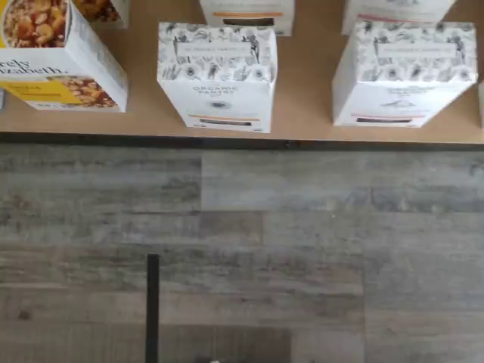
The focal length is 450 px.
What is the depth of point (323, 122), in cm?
64.9
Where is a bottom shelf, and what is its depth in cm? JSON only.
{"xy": [303, 113], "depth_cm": 65.2}
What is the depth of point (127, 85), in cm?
66.0
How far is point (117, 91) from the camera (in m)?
0.619
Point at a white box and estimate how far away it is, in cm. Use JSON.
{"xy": [218, 75], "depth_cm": 47.1}
